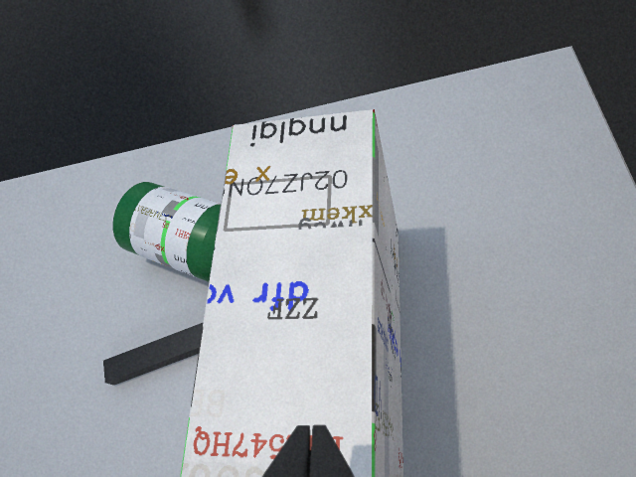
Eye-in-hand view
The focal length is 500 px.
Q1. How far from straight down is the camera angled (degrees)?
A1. 29

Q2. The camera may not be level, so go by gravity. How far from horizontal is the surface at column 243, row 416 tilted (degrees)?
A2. 0

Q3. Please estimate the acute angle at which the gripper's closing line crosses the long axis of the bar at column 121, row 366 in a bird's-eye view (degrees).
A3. 16

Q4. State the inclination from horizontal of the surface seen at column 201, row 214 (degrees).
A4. 19

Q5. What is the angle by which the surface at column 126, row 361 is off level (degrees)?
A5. 0

